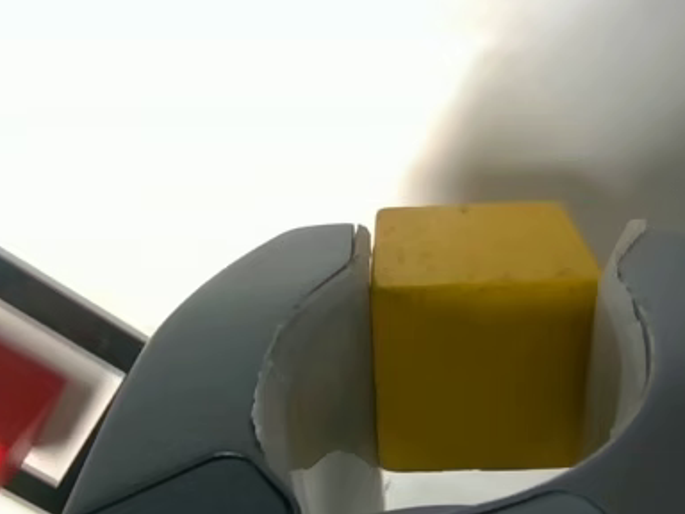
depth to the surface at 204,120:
0.200 m.
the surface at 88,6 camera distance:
0.191 m.
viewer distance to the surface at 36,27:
0.195 m.
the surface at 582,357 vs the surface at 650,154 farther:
The surface at 650,154.
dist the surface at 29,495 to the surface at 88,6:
0.183 m.
